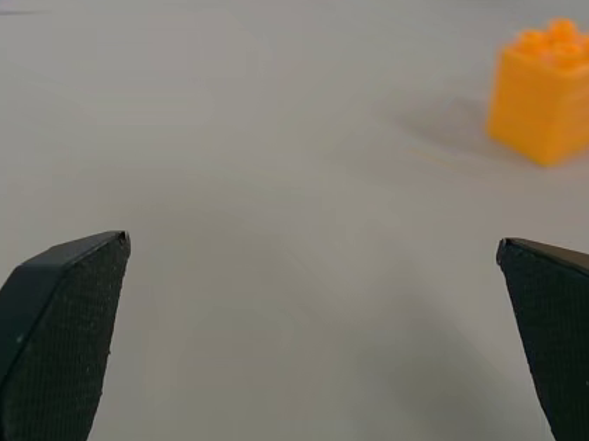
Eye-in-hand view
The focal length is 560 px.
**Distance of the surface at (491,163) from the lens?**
0.21m

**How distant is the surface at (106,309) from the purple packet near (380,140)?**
Not in this picture

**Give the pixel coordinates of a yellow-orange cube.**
(554,90)

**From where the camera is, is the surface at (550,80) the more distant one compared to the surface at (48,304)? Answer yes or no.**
Yes

